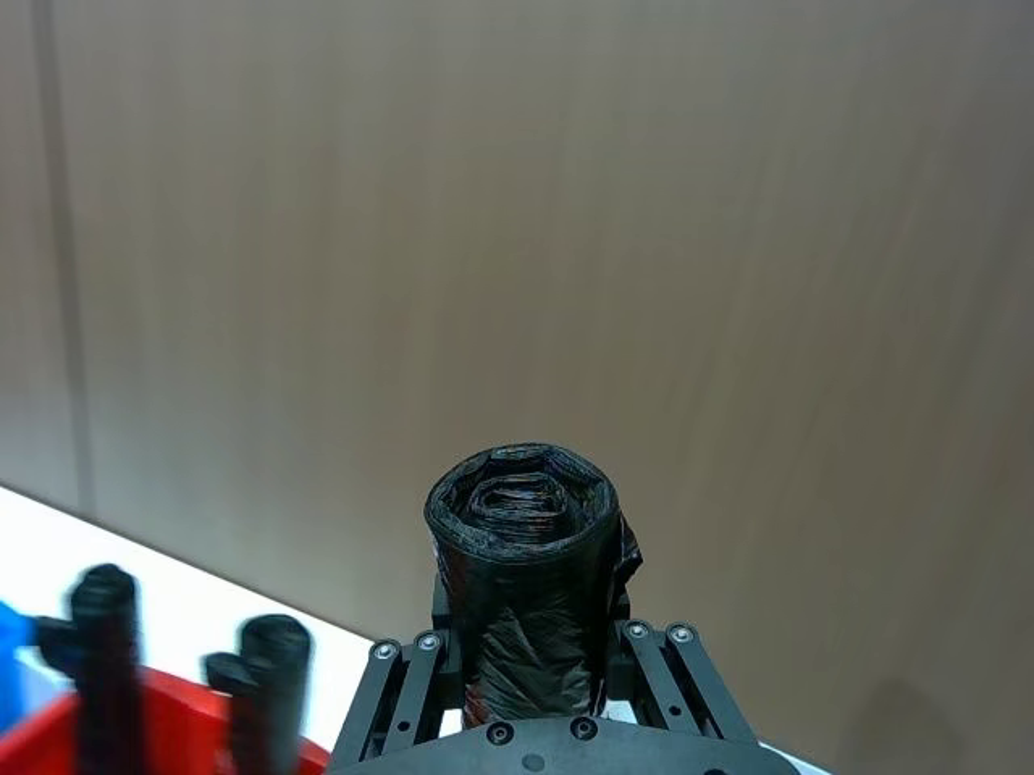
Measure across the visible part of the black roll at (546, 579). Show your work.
Real size: about 4.4 cm
Edge pixels: (447, 598), (641, 562)
Apparent size = sqrt((641 - 447)^2 + (598 - 562)^2) = 197 px
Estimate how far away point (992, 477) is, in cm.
36.2
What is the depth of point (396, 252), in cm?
45.2
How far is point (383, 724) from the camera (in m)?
0.126
